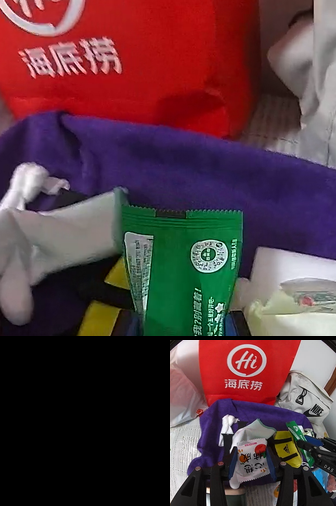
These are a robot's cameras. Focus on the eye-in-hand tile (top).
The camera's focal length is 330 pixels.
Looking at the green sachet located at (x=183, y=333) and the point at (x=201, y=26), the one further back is the point at (x=201, y=26).
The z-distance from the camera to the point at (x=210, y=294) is 4.8 in.
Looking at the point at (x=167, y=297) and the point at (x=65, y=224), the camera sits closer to the point at (x=167, y=297).
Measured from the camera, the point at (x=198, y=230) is 5.6 in away.
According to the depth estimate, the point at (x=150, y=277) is 5.0 in from the camera.
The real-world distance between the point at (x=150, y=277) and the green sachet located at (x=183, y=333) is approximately 1.1 in.
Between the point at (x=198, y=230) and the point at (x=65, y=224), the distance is 3.9 in.
